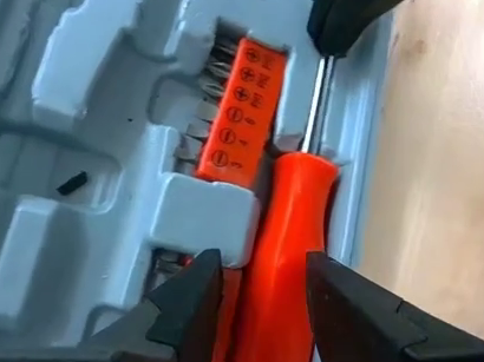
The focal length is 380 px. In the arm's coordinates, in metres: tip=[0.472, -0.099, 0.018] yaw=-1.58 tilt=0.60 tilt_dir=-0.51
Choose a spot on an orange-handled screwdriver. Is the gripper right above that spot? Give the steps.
Orange-handled screwdriver: pixel (274, 243)
Where the gripper would land: (258, 265)
Gap right in the image ≈ 0.005 m
Gap up in the image ≈ 0.007 m
Image right, in the arm's axes = (cos(yaw), sin(yaw)) = (cos(-1.58), sin(-1.58)) = (-0.009, -1.000)
Image up, in the arm's axes = (-sin(yaw), cos(yaw)) = (1.000, -0.009)
Move = gap right × image right + gap up × image up = 0.005 × (-0.009, -1.000) + 0.007 × (1.000, -0.009) = (0.007, -0.005) m
Goal = tip + move = (0.472, -0.099) + (0.007, -0.005) = (0.479, -0.104) m
Distance to move = √(0.007² + (-0.005)²) = 0.009 m
Lined up (within 0.02 m)? 0.009 < 0.02, so yes
